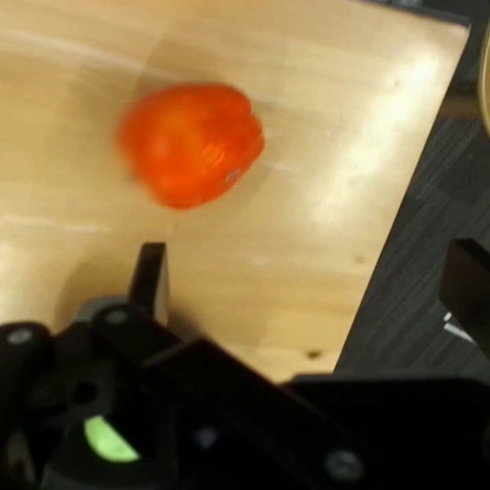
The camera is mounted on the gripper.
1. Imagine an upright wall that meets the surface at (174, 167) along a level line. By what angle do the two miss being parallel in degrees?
~76 degrees
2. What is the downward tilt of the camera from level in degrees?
~59 degrees
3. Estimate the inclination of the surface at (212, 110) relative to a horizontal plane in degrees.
~52 degrees
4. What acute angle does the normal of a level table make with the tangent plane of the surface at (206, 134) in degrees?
~62 degrees
